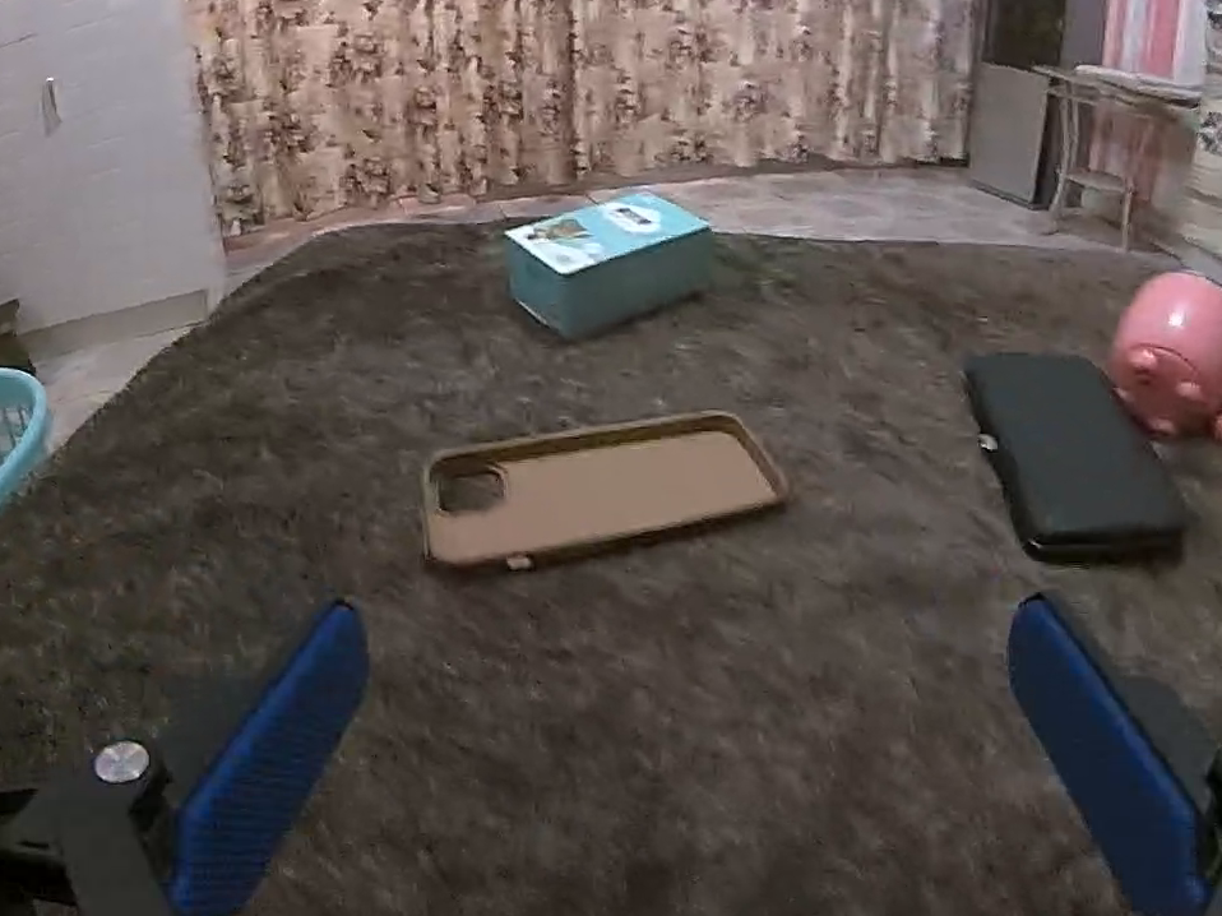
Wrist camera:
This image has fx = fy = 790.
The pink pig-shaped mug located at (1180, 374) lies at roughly 0.347 m from the camera.
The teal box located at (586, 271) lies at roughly 0.440 m from the camera.
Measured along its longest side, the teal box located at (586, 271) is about 0.129 m.
